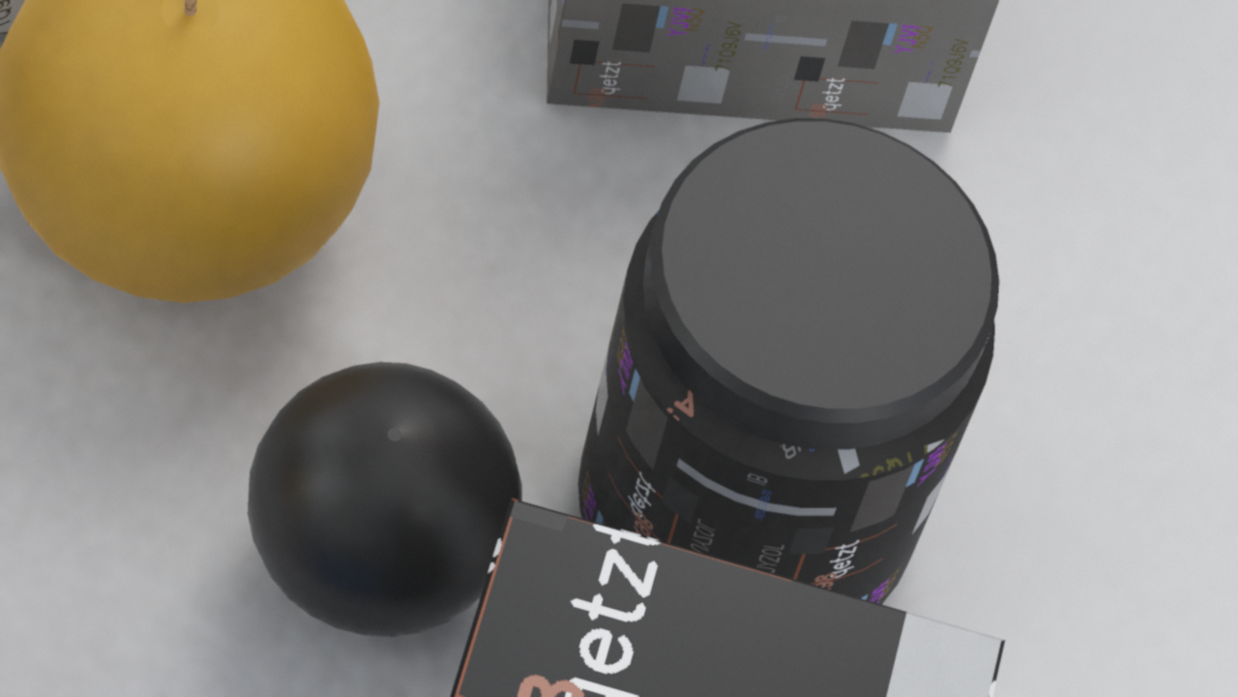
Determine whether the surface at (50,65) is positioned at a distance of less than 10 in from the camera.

no

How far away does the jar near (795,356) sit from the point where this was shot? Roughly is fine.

28 in

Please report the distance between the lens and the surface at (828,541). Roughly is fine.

30 in

